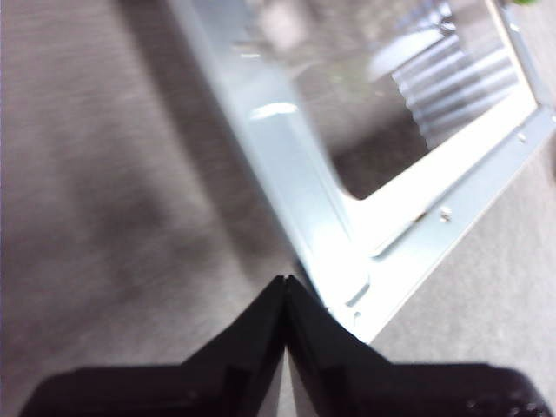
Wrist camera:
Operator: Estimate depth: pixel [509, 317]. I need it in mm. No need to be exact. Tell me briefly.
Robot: Roughly 303 millimetres.
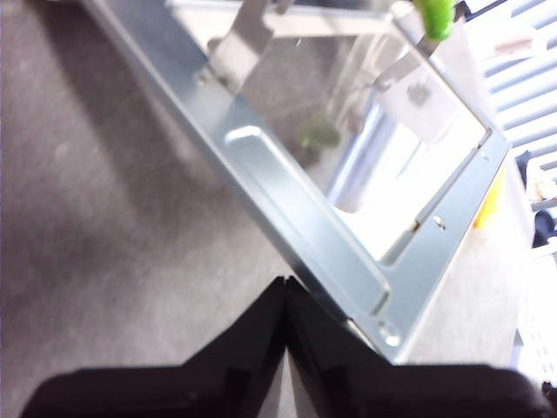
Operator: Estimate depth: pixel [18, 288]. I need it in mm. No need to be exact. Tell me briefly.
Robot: Roughly 135 millimetres.
